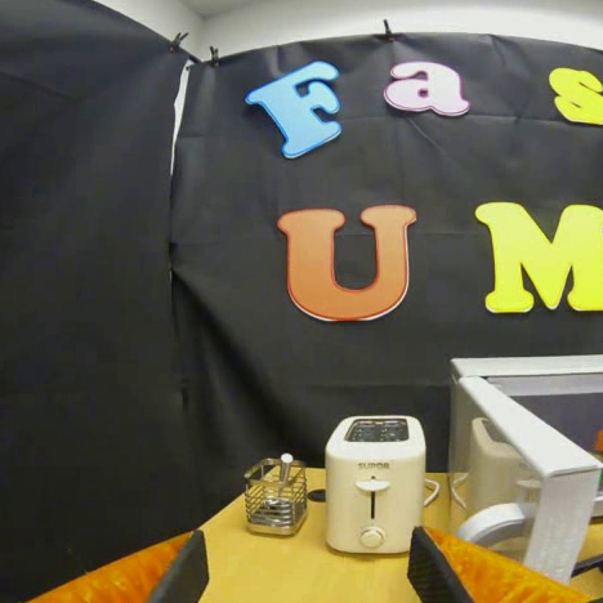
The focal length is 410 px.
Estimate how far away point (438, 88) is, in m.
0.824
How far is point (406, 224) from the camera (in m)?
0.857
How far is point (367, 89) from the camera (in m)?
0.859
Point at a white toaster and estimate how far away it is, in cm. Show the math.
Pixel: (378, 441)
Endpoints: (326, 485), (424, 485)
Apparent size = 424 − 326 = 98 px
Real size ≈ 11.1 cm
Depth = focal length × real size ÷ apparent size = 410 × 11.1 ÷ 98 = 46.4 cm
